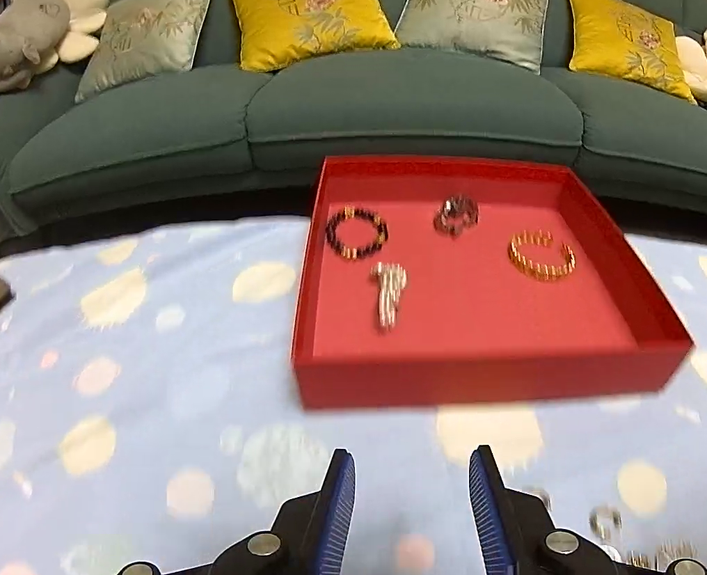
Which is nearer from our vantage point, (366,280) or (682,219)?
(366,280)

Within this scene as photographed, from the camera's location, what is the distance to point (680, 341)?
0.708 ft

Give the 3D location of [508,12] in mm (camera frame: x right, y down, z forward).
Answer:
(391, -794, 980)

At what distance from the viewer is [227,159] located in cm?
86.6

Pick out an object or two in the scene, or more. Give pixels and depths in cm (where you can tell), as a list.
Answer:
- pearl bracelet (386,294)
- gold chain (641,560)
- red tray (484,371): 21.5 cm
- dark bead bracelet (357,231)
- gold bangle (543,255)

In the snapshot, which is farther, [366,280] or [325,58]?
[325,58]

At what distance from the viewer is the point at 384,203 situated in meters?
0.41

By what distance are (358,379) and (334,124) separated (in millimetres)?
705

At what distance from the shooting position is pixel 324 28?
1.01 meters

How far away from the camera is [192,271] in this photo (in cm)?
35.1

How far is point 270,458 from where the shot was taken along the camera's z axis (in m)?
0.22

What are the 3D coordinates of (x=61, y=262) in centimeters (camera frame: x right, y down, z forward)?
(-31.0, -3.9, 38.2)

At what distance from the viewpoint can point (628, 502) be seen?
181 mm

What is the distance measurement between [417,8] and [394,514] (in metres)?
1.27

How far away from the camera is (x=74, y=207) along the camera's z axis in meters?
0.93

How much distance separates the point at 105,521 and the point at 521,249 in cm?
37.4

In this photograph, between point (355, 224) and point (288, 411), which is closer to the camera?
point (288, 411)

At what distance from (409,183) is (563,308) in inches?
7.32
